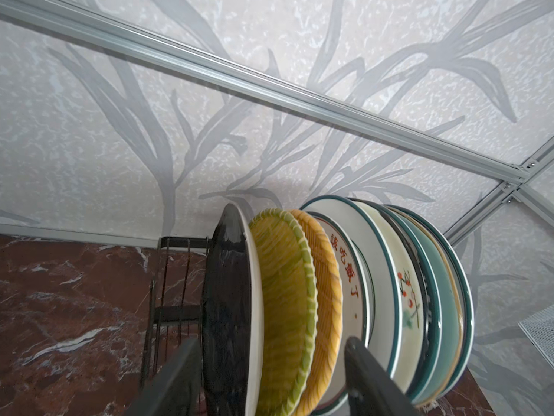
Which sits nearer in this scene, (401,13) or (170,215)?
(401,13)

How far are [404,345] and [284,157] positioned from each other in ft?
1.28

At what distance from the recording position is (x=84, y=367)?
378mm

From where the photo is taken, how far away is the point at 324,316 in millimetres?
184

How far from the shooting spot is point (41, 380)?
351 mm

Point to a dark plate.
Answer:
(226, 316)

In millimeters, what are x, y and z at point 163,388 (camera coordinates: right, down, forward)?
(-31, 46, 68)

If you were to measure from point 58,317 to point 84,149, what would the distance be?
0.883ft

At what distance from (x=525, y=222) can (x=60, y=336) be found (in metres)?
1.02

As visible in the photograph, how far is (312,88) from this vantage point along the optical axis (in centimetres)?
43.4

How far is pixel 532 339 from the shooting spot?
51.0 cm

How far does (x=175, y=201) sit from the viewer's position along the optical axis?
0.54m

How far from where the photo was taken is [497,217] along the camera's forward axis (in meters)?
0.70

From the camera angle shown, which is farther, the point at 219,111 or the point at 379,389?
the point at 219,111

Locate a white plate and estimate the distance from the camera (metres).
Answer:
[376, 250], 0.204 metres

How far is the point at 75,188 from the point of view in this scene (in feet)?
1.55

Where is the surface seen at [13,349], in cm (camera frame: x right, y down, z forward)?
(-39.3, 19.7, 36.3)

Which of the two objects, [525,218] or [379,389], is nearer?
[379,389]

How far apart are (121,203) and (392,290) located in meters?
0.53
